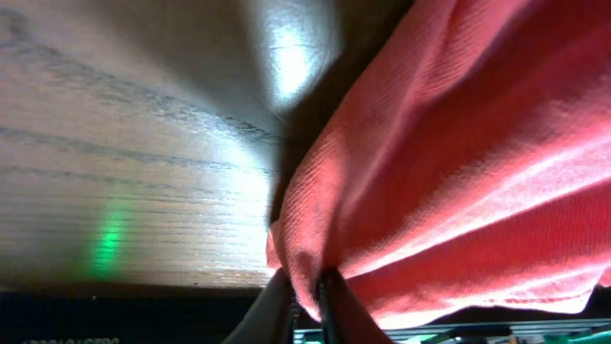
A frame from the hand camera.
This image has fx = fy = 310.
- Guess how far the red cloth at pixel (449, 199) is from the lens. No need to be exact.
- Roughly 3 inches.
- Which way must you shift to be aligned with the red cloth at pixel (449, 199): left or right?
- Right!
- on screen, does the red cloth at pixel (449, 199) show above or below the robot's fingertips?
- Above.
